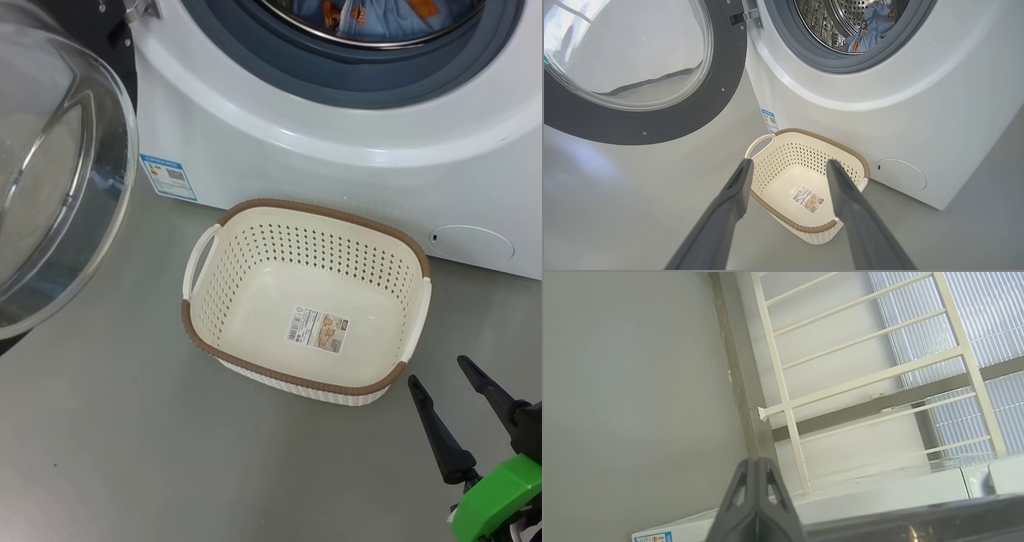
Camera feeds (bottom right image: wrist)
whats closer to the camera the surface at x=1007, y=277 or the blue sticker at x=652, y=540 The blue sticker at x=652, y=540
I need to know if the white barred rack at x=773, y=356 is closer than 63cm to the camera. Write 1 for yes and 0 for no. 0
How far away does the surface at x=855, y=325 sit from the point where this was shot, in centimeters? 123.2cm
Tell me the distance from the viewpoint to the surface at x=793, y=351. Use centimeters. 129.3cm
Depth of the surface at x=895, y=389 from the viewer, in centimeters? 119.3cm
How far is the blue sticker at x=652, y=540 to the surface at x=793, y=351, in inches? 36.9in
